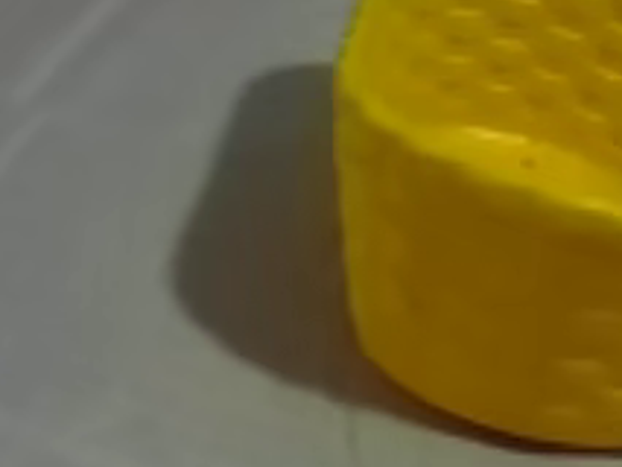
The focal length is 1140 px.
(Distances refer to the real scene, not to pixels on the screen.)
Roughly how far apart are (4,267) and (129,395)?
0.085 meters

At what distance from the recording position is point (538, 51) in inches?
21.28

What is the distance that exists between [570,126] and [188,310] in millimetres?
232

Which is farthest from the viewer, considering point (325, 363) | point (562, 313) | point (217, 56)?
point (217, 56)

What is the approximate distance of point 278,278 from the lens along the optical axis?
455 mm

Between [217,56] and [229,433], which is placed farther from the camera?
[217,56]

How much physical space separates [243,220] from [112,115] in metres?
0.098

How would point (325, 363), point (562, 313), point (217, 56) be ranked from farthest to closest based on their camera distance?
point (217, 56)
point (325, 363)
point (562, 313)

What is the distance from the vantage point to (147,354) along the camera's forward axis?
40.7 cm

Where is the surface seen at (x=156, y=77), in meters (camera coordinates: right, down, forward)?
(-0.079, -0.080, 0.569)

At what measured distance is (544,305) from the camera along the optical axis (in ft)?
1.125

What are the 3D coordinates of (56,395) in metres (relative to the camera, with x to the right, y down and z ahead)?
(-0.089, 0.054, 0.383)

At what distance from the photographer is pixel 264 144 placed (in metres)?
0.533

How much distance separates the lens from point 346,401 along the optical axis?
0.407 m

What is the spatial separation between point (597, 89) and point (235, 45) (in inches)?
7.66

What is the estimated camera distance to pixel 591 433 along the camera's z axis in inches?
15.21

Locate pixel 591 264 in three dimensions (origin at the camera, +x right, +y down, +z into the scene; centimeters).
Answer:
(8.3, 0.9, 32.7)

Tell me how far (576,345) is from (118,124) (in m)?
0.264

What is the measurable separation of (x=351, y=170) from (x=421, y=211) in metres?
0.035

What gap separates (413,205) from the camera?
0.346 metres

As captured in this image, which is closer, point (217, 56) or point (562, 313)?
point (562, 313)

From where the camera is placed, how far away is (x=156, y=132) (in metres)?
0.526
